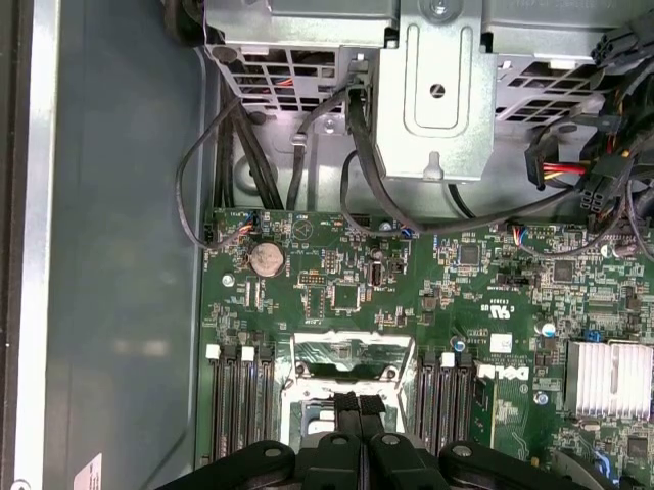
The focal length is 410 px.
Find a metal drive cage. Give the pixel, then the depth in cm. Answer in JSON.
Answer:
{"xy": [439, 92], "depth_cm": 16.5}

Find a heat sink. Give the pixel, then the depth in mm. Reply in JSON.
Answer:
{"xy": [608, 379], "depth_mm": 236}

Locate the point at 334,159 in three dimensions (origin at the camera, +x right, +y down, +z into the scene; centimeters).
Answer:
(0.5, -5.8, 25.9)

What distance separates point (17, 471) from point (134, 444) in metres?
0.080

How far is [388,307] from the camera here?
0.809 feet

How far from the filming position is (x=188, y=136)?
0.722 feet

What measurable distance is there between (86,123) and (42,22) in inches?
1.22

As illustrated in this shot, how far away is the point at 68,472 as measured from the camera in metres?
0.128

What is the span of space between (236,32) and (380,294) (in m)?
0.159

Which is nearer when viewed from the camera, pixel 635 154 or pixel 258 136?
pixel 635 154

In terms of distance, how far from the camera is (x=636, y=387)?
0.776ft

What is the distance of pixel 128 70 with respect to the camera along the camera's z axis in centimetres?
15.3

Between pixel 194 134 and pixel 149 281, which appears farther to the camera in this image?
pixel 194 134

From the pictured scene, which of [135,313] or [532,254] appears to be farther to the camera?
[532,254]

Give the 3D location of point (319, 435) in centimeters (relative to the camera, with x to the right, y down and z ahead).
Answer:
(-0.2, 5.2, 11.2)

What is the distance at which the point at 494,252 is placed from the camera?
246 millimetres

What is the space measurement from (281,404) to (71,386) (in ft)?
0.462

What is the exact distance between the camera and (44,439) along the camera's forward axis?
3.97 inches

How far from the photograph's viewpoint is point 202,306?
0.248m
